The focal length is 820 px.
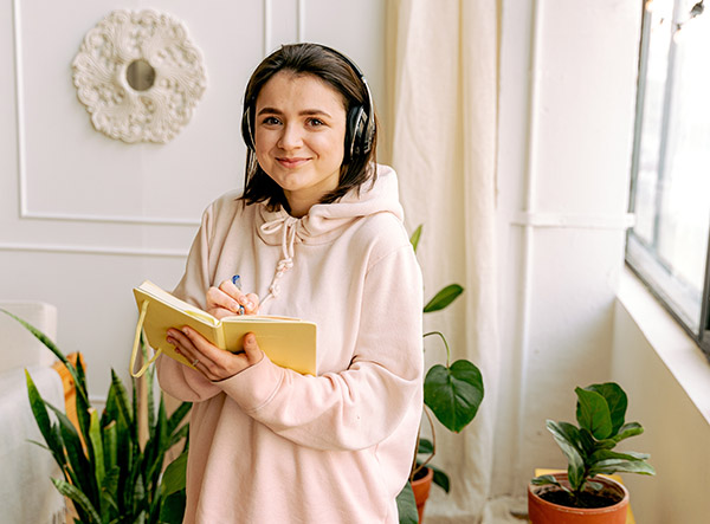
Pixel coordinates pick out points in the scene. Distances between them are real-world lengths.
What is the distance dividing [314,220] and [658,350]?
123 cm

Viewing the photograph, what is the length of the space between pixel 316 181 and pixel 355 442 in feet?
1.41

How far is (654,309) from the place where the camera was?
8.46 feet

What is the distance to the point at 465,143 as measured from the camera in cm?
282

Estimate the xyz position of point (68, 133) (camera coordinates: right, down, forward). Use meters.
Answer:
(-1.12, -0.50, 3.18)

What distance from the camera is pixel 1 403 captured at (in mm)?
2191

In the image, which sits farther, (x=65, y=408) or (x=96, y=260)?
(x=96, y=260)

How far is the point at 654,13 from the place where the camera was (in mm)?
2750

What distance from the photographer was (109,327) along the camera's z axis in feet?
10.8

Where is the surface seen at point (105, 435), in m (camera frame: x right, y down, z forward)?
(-0.70, 0.49, 2.29)

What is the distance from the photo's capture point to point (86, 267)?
325cm

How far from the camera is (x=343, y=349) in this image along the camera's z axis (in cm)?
134

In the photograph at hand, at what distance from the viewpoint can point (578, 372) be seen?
2.93 meters

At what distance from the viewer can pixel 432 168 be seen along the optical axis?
2.86 m

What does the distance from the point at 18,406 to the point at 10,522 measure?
0.31m

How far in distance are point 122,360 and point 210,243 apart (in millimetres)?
2010

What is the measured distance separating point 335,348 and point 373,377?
0.08 meters

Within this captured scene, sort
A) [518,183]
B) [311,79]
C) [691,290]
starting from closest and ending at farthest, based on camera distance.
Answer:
[311,79]
[691,290]
[518,183]

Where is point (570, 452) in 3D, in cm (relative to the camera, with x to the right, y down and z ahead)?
(53, 46, 199)

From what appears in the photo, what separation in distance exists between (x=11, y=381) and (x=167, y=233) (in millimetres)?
1035

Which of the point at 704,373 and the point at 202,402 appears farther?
the point at 704,373

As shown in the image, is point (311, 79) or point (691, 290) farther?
point (691, 290)

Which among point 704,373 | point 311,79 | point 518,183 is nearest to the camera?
point 311,79
